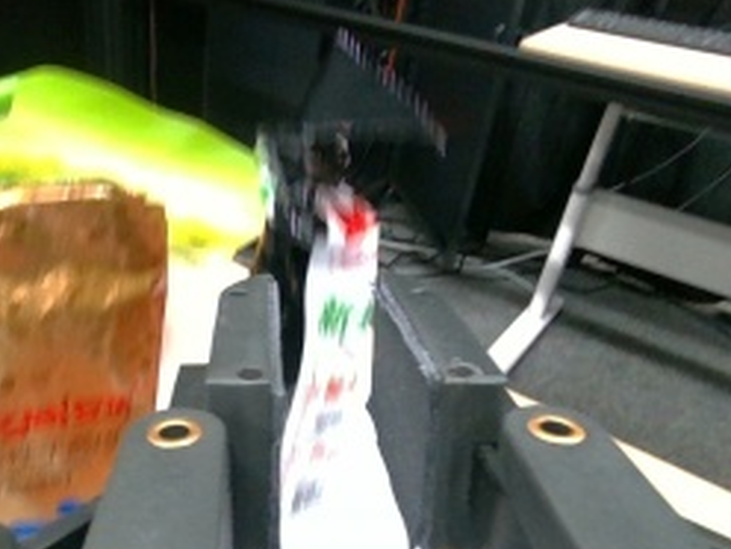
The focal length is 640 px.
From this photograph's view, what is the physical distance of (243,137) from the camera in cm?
163.4

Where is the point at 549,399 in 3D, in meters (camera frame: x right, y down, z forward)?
(0.408, 0.284, 1.517)

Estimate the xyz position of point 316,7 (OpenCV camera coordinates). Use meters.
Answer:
(-0.090, -0.479, 1.155)

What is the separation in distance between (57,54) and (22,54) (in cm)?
10.0

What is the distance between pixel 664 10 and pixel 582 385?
0.869 m

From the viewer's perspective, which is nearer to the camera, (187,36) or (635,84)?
(635,84)

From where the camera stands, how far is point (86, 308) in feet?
0.640

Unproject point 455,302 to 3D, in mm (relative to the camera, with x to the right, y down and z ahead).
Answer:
(238, 78, 1815)

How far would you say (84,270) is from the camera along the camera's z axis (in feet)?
0.626

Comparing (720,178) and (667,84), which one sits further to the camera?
(720,178)

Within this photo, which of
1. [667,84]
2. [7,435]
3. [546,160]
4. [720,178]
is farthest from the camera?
[546,160]

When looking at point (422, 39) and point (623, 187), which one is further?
point (623, 187)

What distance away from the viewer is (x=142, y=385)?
0.219m

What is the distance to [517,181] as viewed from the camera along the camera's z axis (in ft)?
6.806

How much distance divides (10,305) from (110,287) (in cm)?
3.1

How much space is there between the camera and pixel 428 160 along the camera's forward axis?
6.128 feet

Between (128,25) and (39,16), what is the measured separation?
21.2cm

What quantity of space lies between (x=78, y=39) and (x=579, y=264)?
5.118 ft

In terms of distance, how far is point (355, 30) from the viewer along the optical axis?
1125 mm

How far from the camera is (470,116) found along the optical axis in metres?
1.629

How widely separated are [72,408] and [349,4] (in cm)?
188.3

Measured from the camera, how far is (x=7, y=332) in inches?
7.18

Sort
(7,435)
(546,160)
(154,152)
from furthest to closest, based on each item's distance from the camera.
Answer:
1. (546,160)
2. (154,152)
3. (7,435)
